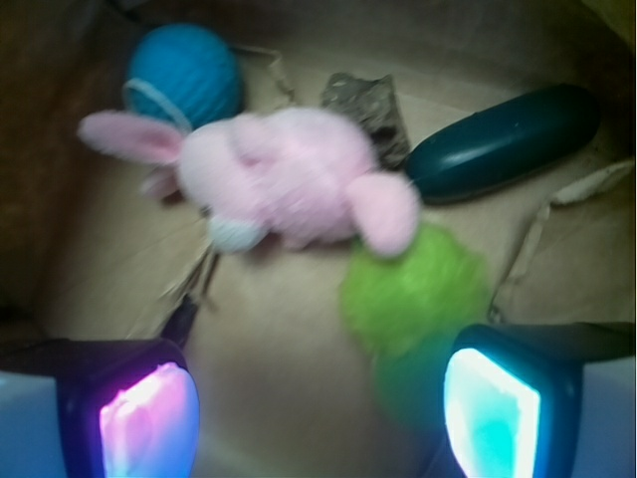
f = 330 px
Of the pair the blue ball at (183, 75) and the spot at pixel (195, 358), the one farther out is the spot at pixel (195, 358).
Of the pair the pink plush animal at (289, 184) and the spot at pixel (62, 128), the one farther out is the spot at pixel (62, 128).
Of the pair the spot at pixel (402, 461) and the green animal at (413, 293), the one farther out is the spot at pixel (402, 461).
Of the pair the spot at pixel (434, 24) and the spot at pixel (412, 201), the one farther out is the spot at pixel (434, 24).
